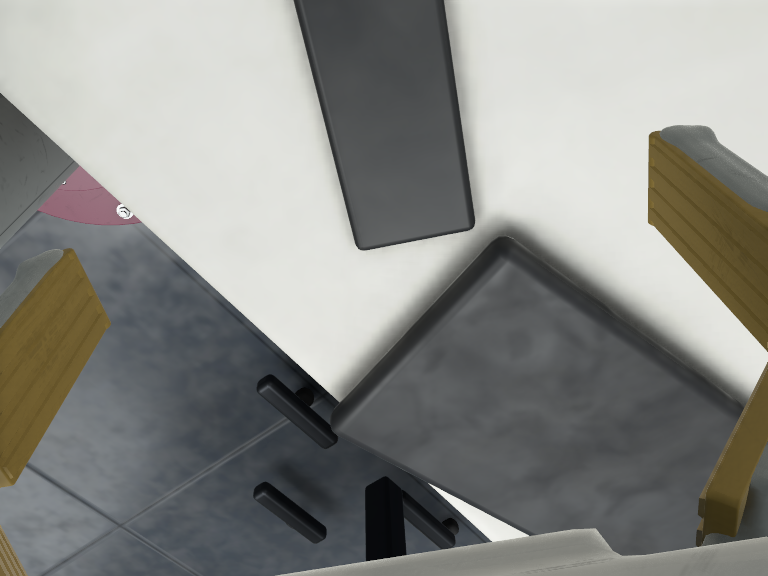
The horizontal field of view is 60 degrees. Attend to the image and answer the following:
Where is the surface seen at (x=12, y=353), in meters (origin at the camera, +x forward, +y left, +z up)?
(0.140, 0.077, -0.014)

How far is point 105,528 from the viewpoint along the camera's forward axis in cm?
151.5

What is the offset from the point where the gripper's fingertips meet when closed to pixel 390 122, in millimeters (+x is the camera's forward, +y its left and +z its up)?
(98, -8, 53)

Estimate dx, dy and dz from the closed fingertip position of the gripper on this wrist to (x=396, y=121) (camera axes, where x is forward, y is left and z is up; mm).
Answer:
(98, -11, 53)

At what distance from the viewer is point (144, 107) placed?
0.272 metres

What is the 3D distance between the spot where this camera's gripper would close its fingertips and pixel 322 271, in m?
0.145

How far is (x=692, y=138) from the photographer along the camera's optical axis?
0.149 meters

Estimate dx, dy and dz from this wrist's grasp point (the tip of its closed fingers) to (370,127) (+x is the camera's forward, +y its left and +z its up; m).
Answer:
(0.099, 0.000, 0.051)

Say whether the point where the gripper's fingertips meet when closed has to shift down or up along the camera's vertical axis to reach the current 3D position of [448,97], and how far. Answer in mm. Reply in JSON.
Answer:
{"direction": "up", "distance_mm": 61}

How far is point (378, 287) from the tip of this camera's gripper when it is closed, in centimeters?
14.9

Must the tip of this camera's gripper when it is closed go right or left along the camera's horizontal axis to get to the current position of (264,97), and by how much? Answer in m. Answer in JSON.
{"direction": "left", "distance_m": 0.043}

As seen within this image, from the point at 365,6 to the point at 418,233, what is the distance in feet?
0.317

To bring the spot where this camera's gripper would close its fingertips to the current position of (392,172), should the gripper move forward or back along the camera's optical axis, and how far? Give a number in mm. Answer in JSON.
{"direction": "forward", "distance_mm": 110}

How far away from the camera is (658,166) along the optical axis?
158mm

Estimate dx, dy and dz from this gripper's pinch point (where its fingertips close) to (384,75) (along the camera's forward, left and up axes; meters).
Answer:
(0.088, -0.006, 0.068)

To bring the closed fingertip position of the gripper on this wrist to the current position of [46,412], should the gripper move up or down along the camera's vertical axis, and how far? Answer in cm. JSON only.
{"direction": "down", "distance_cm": 4.2}

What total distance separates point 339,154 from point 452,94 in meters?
0.052

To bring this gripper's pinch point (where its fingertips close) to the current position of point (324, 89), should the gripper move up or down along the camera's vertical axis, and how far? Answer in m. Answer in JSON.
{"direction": "up", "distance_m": 0.064}

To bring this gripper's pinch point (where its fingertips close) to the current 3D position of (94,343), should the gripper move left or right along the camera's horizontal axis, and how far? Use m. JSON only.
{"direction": "left", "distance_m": 0.069}

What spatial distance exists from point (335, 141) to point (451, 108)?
0.049 metres
